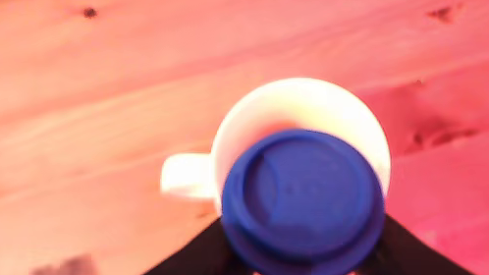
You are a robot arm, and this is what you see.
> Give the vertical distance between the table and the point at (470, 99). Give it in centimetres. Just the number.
0.0
